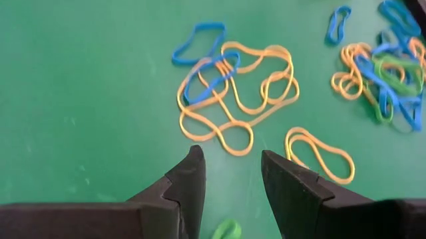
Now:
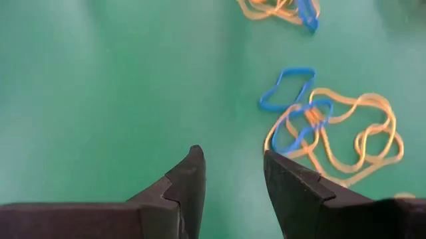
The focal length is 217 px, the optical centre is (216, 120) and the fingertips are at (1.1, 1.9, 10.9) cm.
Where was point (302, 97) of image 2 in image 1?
[214, 51]
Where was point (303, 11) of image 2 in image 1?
out of view
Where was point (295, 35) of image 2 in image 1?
out of view
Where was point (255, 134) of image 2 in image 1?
[169, 86]
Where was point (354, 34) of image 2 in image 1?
out of view
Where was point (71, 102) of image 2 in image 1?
out of view
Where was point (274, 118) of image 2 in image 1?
[186, 70]
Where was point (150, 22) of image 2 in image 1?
out of view
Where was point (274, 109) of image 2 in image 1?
[187, 62]
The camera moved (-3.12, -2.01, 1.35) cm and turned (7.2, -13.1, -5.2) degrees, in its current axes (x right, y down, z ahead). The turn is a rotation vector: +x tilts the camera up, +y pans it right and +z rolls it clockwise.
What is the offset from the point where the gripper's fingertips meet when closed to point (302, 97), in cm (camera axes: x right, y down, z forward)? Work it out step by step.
Same point in image 1: (214, 51)
Lens distortion: small
With the camera's turn undone = (214, 51) rotated by (-7.2, 13.1, 5.2) degrees = (269, 81)
Shift in x = 269 - 302 = -33 px
Pixels from centre = 269 - 216 = 53 px
Depth = (focal length * move right - pixels from centre * move ahead) / shift = (217 * (-3.12) - 53 * 1.35) / (-33) = (-677.04 - 71.55) / (-33) = -748.59 / (-33) = 22.7 cm
Right of the camera = (x - centre x) * depth / focal length = (302 - 216) * 22.7 / 217 = 9.0 cm
Down from the camera = (y - centre y) * depth / focal length = (97 - 120) * 22.7 / 217 = -2.4 cm
Offset = (right, down, depth) - fingertips = (9.0, -2.4, 22.7) - (1.1, 1.9, 10.9) = (7.9, -4.3, 11.8) cm
Between the fingers? no
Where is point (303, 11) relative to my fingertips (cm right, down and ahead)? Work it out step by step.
Same point in image 1: out of view, so can't triangulate
Estimated depth: about 27.4 cm
Right of the camera: about 11.2 cm
Down from the camera: about -14.0 cm
Offset = (right, down, depth) - fingertips = (11.2, -14.0, 27.4) - (1.1, 1.9, 10.9) = (10.1, -15.9, 16.5) cm
Between the fingers? no
